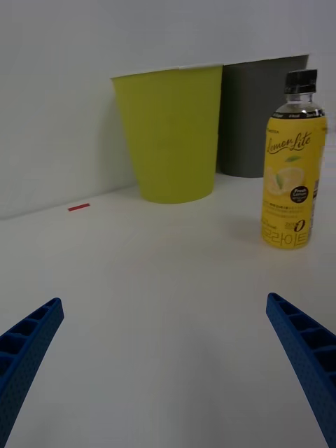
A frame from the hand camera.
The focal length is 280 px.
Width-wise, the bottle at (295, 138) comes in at 6.0 centimeters.
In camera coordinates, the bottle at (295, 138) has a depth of 29.4 centimeters.
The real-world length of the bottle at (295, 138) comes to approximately 20.5 centimeters.
